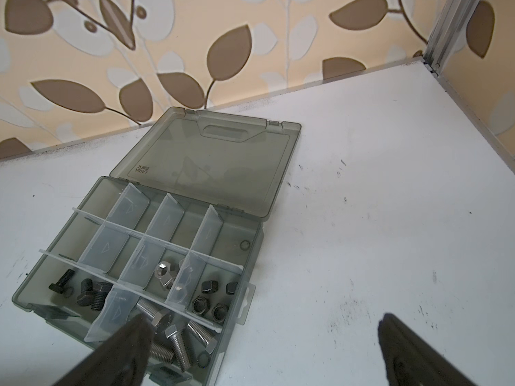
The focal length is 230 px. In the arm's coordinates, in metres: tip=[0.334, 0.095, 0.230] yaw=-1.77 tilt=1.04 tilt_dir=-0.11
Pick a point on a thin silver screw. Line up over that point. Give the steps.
Thin silver screw: pixel (173, 333)
Going straight down, the gripper lands at: (291, 343)
Offset right in the image ≈ -0.141 m
Offset up in the image ≈ 0.010 m
Image right, in the arm's axes = (cos(yaw), sin(yaw)) = (cos(-1.77), sin(-1.77)) = (-0.198, -0.980)
Image up, in the arm's axes = (-sin(yaw), cos(yaw)) = (0.980, -0.198)
Move = offset right * image right + offset up * image up = -0.141 * (-0.198, -0.980) + 0.010 * (0.980, -0.198) = (0.038, 0.136) m
New position = tip + move = (0.334, 0.095) + (0.038, 0.136) = (0.372, 0.231) m
Length of the move = sqrt(0.038^2 + 0.136^2) = 0.141 m
Lined up already (within 0.02 m)? 0.141 >= 0.02, so no
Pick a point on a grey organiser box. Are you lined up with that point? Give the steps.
Grey organiser box: pixel (180, 206)
Going straight down, the gripper lands at: (291, 343)
Offset right in the image ≈ -0.165 m
Offset up in the image ≈ 0.179 m
Image right, in the arm's axes = (cos(yaw), sin(yaw)) = (cos(-1.77), sin(-1.77)) = (-0.198, -0.980)
Image up, in the arm's axes = (-sin(yaw), cos(yaw)) = (0.980, -0.198)
Move = offset right * image right + offset up * image up = -0.165 * (-0.198, -0.980) + 0.179 * (0.980, -0.198) = (0.208, 0.126) m
New position = tip + move = (0.334, 0.095) + (0.208, 0.126) = (0.542, 0.221) m
Length of the move = sqrt(0.208^2 + 0.126^2) = 0.243 m
Lined up (within 0.02 m)? 0.243 >= 0.02, so no
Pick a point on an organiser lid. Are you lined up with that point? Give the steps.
Organiser lid: pixel (212, 157)
Going straight down, the gripper lands at: (291, 343)
Offset right in the image ≈ -0.127 m
Offset up in the image ≈ 0.280 m
Image right, in the arm's axes = (cos(yaw), sin(yaw)) = (cos(-1.77), sin(-1.77)) = (-0.198, -0.980)
Image up, in the arm's axes = (-sin(yaw), cos(yaw)) = (0.980, -0.198)
Move = offset right * image right + offset up * image up = -0.127 * (-0.198, -0.980) + 0.280 * (0.980, -0.198) = (0.300, 0.069) m
New position = tip + move = (0.334, 0.095) + (0.300, 0.069) = (0.634, 0.164) m
Length of the move = sqrt(0.300^2 + 0.069^2) = 0.308 m
Lined up (within 0.02 m)? 0.308 >= 0.02, so no
